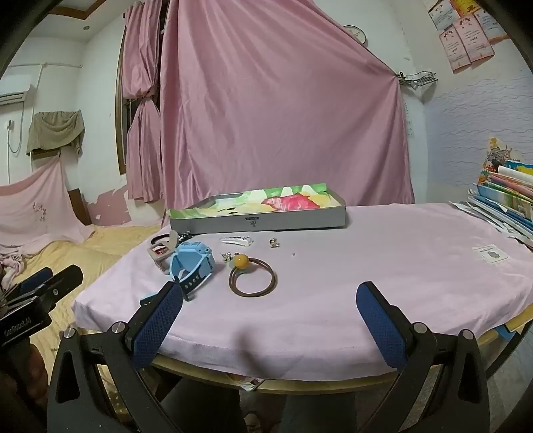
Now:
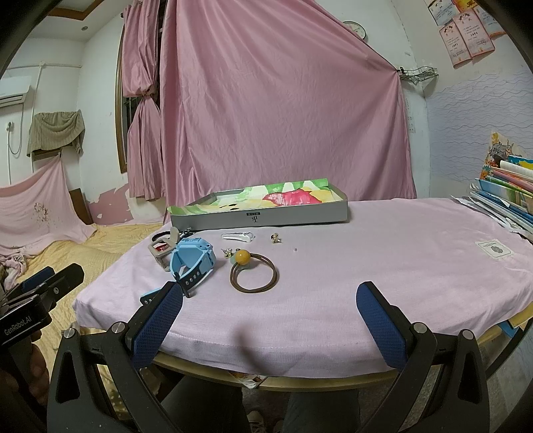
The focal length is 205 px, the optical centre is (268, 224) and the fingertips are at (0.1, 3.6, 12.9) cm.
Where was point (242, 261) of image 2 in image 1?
[241, 265]
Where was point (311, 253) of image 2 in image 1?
[309, 258]
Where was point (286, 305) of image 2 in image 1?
[284, 310]
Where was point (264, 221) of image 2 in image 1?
[262, 226]
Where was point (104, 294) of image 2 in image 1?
[103, 296]
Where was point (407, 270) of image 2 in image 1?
[402, 275]
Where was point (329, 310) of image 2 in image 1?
[325, 315]
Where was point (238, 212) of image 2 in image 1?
[237, 216]
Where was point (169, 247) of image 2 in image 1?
[168, 251]
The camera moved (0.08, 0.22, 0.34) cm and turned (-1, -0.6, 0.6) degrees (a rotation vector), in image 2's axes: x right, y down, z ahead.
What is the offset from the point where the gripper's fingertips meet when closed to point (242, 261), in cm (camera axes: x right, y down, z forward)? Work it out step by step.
Match in image 1: (241, 265)
Lens distortion: small
Without the rotation = (241, 265) rotated by (1, 0.6, -0.6) degrees = (244, 262)
Disparity in x = 244 - 242 = 2 px, too small to triangulate
Depth by eye ≈ 23.3 cm
Right of the camera = (x - centre x) · depth / focal length = (242 - 268) · 23.3 / 205 = -3.0 cm
Down from the camera = (y - centre y) · depth / focal length = (261 - 224) · 23.3 / 205 = 4.2 cm
From the fingertips = (right, down, depth) - fingertips = (-3.0, 4.2, 23.3) - (0.1, 3.6, 12.9) = (-3.1, 0.6, 10.4) cm
Between the fingers? no
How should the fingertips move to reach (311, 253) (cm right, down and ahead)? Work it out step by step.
Match in image 1: (309, 258)
Lens distortion: small
Without the rotation = (309, 258) rotated by (1, 0.6, -0.6) degrees = (311, 254)
Disparity in y = 254 - 253 = 1 px, too small to triangulate
Depth by eye ≈ 26.0 cm
Right of the camera = (x - centre x) · depth / focal length = (311 - 268) · 26.0 / 205 = 5.5 cm
Down from the camera = (y - centre y) · depth / focal length = (253 - 224) · 26.0 / 205 = 3.7 cm
From the fingertips = (right, down, depth) - fingertips = (5.5, 3.7, 26.0) - (0.1, 3.6, 12.9) = (5.4, 0.1, 13.1) cm
Between the fingers? no
